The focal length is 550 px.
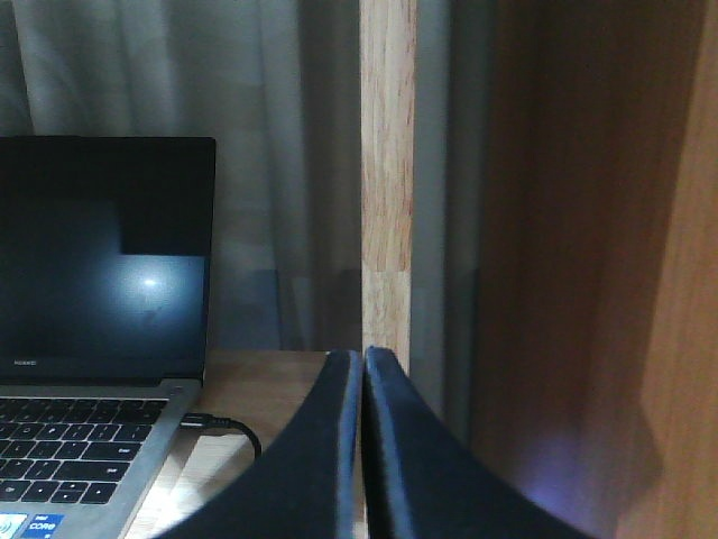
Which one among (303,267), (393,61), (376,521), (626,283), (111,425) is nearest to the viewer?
(376,521)

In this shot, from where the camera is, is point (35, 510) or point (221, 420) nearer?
point (35, 510)

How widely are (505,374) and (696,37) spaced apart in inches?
14.53

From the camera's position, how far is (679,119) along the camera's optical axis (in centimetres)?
28.2

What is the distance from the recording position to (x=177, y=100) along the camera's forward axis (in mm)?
554

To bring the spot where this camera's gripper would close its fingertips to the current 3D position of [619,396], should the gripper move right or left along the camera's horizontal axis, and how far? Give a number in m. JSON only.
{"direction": "right", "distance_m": 0.147}

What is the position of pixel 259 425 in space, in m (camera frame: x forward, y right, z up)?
(0.437, -0.078, -0.136)

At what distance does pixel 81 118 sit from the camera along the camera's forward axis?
55.5 cm

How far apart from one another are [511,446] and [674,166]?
34.1cm

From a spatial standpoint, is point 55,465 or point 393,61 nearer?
point 393,61

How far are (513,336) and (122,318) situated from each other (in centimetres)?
35.2

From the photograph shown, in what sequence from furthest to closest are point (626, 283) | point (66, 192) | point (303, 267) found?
point (303, 267), point (66, 192), point (626, 283)

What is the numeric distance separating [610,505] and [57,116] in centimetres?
57.5

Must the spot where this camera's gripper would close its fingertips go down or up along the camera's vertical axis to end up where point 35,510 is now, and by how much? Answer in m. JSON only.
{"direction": "down", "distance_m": 0.125}

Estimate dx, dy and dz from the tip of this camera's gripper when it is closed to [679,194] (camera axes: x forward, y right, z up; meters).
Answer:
(0.158, 0.157, 0.057)

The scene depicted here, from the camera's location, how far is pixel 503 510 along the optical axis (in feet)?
0.209

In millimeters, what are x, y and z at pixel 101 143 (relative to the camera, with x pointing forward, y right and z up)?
(511, -234, 97)

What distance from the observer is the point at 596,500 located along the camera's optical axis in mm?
372

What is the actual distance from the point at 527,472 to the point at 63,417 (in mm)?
394

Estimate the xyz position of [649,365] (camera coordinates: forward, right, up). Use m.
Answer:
(0.295, 0.151, -0.060)

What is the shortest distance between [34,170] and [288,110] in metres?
0.238

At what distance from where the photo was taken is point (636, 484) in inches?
12.64

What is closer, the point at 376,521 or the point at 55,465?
the point at 376,521

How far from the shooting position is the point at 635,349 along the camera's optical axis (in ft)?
1.002

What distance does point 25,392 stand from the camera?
45.7cm

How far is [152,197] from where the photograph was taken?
1.636 ft

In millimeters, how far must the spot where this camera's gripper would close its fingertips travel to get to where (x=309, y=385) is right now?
390
